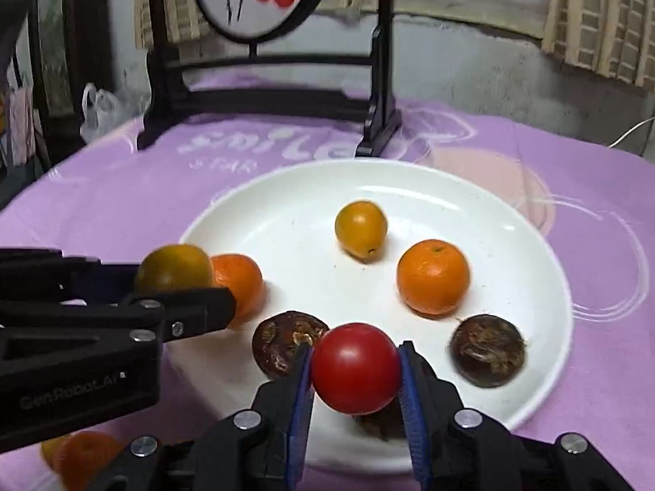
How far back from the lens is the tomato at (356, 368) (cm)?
I'd say 9.8 centimeters.

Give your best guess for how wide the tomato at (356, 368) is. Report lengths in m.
Approximately 0.027 meters.

